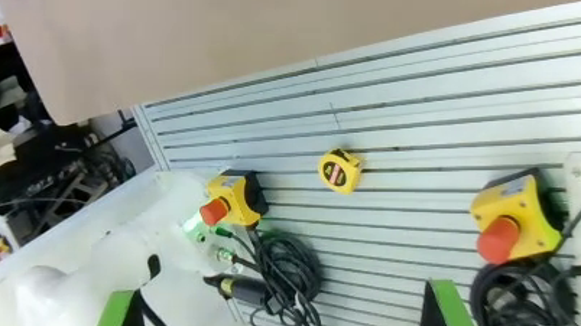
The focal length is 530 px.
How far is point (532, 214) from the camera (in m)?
0.488
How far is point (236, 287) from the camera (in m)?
1.058
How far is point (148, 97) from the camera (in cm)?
70.9
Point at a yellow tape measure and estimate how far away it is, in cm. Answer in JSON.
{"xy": [340, 169], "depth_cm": 70.3}
